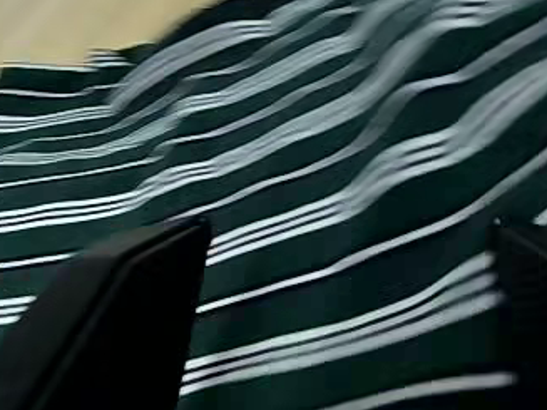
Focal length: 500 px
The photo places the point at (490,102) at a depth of 4.9 inches.
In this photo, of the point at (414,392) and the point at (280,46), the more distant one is the point at (280,46).
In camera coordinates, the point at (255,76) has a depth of 8.3 inches.
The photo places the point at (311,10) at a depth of 8.4 inches.
